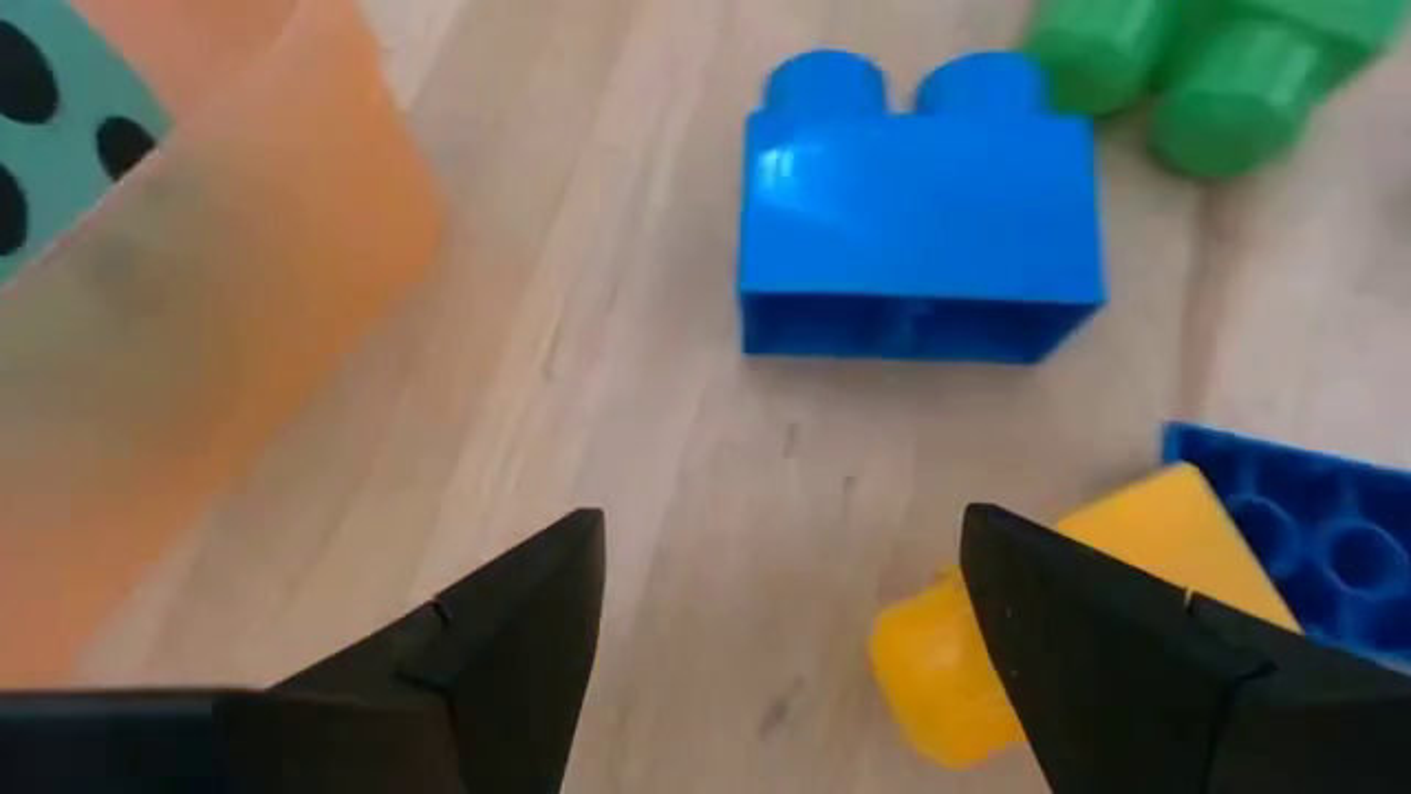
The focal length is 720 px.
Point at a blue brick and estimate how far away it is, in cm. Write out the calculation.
Location: (920, 210)
Edges: (742, 205), (1097, 209)
Size in the image = √((1097 - 742)² + (209 - 205)²) = 355 px
Physical size ≈ 6.6 cm
Depth = focal length · physical size / size in the image = 720 · 6.6 / 355 = 13.4 cm
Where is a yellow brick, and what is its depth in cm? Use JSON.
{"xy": [1182, 543], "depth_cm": 10.8}
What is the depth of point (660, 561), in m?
0.150
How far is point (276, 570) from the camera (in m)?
0.154
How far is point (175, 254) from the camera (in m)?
0.115
